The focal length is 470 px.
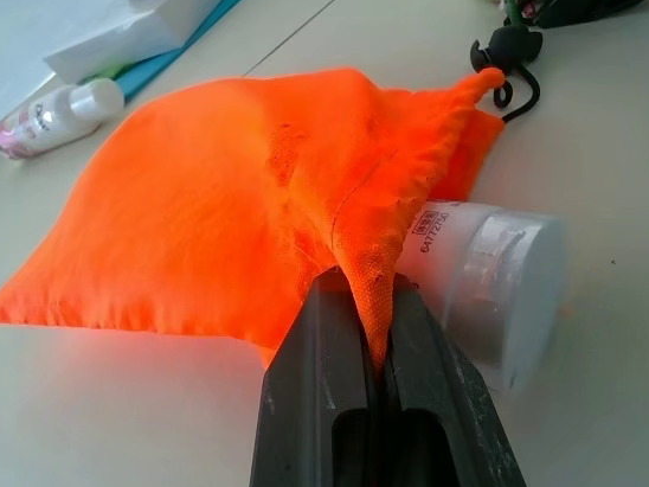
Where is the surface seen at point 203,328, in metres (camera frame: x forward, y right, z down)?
(0.134, -0.035, 0.024)

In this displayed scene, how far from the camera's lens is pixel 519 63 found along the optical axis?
0.174 metres

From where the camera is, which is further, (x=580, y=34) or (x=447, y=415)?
(x=580, y=34)

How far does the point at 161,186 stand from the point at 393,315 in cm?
11.7

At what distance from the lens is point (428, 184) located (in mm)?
103

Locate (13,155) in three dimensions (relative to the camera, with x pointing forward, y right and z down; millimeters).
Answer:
(399, -271, -77)

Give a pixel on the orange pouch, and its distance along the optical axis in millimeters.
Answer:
(230, 215), 133 millimeters

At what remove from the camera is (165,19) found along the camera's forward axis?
0.376 m

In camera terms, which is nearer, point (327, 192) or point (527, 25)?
point (327, 192)

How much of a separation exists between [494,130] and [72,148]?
346mm

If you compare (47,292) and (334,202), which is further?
(47,292)

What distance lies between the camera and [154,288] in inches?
5.56

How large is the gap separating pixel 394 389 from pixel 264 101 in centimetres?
11.4

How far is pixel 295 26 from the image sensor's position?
306 mm

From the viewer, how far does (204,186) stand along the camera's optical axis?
14.8 cm

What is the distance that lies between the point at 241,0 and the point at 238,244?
13.56 inches

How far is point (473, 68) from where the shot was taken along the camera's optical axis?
185 millimetres

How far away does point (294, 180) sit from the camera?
11.3 cm
